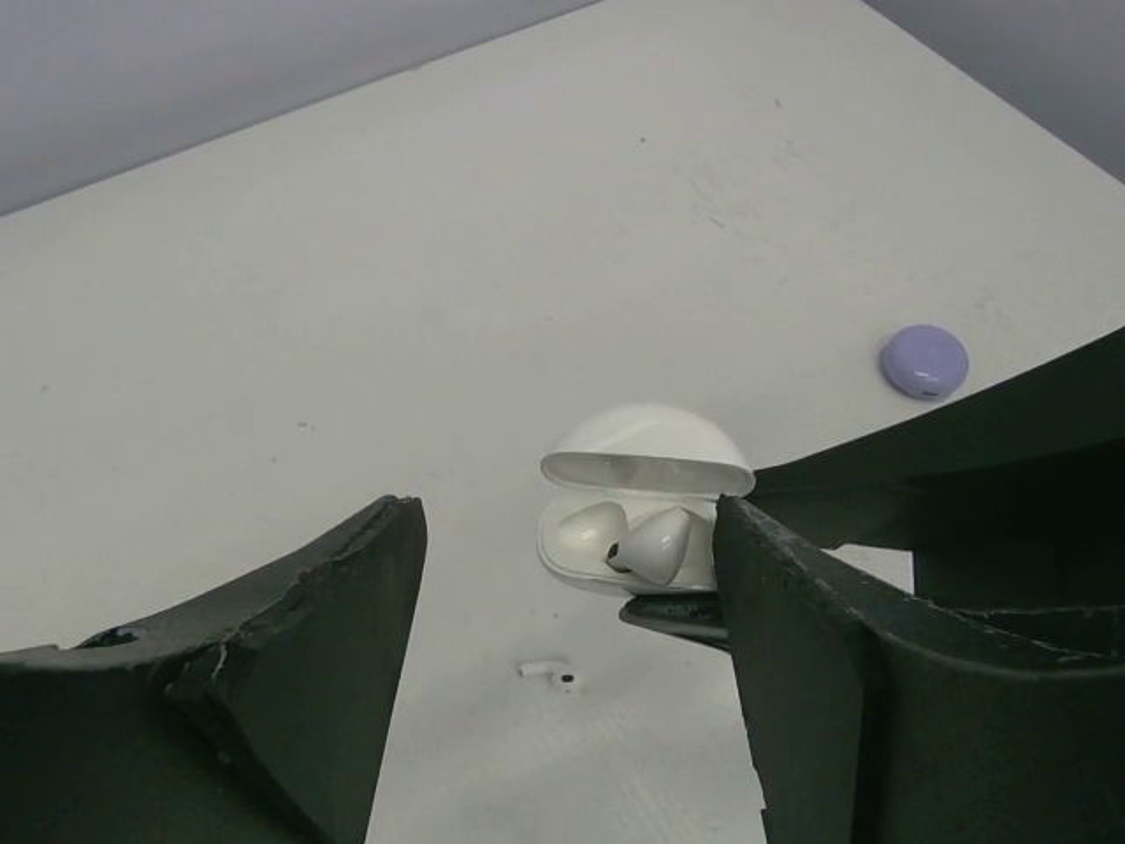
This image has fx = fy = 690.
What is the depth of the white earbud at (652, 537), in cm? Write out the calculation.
True size ≈ 1.5 cm
Edge pixels: (639, 576), (661, 513)
Apparent size = √((661 - 639)² + (576 - 513)²) = 67 px
Depth = focal length · true size / apparent size = 690 · 1.5 / 67 = 15.4 cm
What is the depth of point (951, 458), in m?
0.135
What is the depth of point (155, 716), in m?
0.057
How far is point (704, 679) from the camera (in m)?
0.350
